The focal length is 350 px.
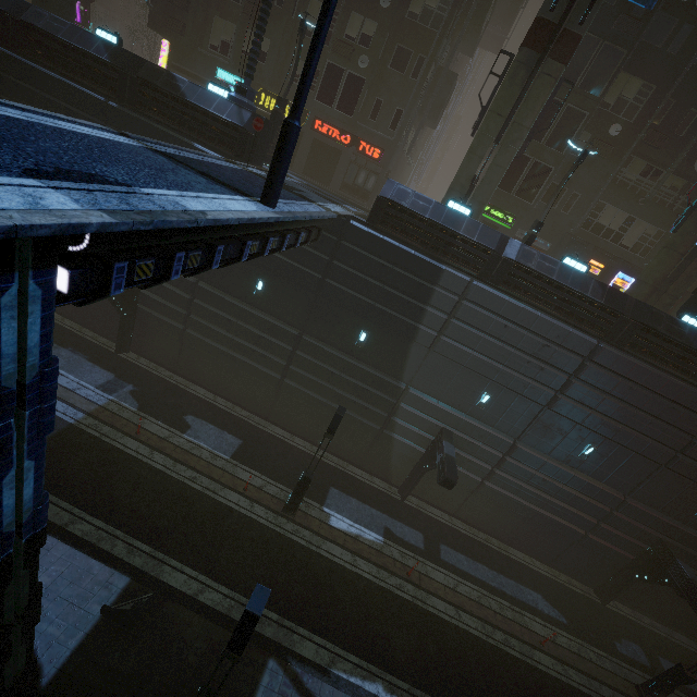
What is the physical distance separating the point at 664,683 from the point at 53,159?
2583 cm

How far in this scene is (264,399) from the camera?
64.6 feet

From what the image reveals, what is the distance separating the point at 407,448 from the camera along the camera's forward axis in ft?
61.1

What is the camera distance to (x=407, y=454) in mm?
18766

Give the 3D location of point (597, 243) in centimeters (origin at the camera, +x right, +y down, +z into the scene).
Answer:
(1650, -697, 2311)

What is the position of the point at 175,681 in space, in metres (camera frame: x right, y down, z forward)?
(-4.83, 9.31, 9.75)

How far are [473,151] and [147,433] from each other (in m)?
20.5

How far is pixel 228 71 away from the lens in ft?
79.3

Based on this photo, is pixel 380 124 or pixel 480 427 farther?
pixel 380 124

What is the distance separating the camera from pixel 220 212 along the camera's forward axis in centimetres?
598

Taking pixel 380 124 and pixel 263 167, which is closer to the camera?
pixel 263 167

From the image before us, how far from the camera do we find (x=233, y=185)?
29.7ft

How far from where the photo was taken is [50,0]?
18453 millimetres

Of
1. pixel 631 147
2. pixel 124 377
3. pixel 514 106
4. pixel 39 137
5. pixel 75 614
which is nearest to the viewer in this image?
pixel 39 137

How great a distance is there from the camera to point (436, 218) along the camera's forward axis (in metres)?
15.0

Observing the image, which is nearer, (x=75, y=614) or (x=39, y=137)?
(x=39, y=137)

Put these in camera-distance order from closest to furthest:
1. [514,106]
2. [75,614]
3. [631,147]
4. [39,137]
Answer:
[39,137], [75,614], [514,106], [631,147]

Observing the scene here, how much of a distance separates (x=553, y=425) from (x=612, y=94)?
776 inches

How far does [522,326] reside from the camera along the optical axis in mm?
15203

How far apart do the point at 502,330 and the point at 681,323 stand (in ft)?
24.2

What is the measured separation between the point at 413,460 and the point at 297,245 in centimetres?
1296

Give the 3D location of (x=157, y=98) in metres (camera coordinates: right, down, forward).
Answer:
(-8.57, -11.21, 15.63)

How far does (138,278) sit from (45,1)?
2503cm
